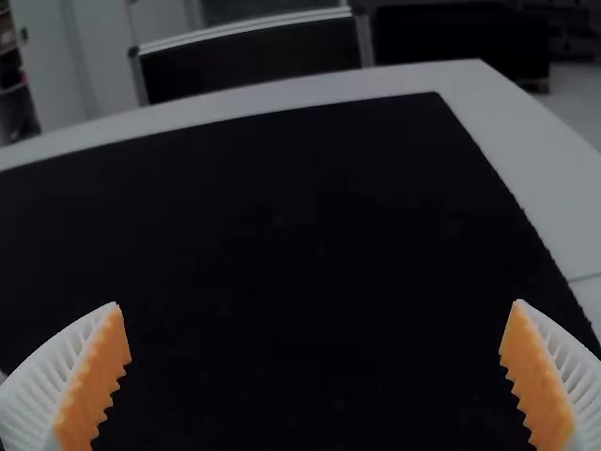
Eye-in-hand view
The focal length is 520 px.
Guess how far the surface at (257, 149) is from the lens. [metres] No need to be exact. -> 0.72
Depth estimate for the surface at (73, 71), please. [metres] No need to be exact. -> 3.32
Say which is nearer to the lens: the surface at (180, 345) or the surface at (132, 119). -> surface at (180, 345)
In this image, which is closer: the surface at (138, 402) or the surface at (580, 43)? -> surface at (138, 402)
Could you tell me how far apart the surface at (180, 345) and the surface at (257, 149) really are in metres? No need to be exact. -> 0.38
